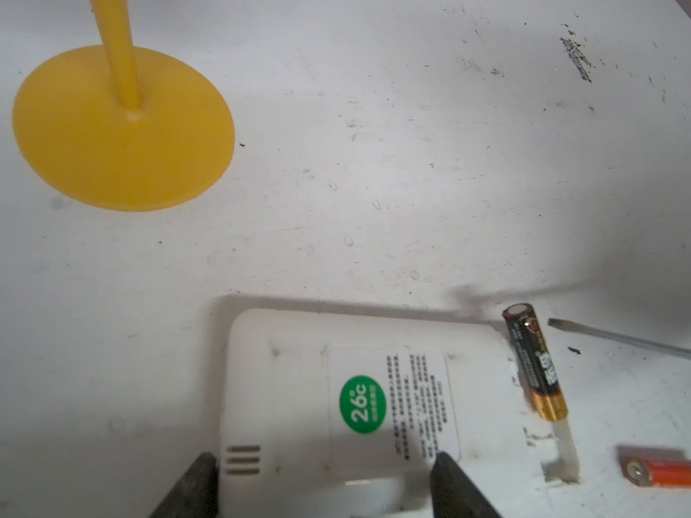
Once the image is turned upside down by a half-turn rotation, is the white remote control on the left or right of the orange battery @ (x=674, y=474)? right
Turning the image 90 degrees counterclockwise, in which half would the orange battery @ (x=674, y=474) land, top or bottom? top
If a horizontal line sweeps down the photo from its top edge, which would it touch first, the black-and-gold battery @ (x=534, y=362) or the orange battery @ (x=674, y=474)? the black-and-gold battery
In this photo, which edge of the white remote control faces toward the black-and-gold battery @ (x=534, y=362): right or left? right
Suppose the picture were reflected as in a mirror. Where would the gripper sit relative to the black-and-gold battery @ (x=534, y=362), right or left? right
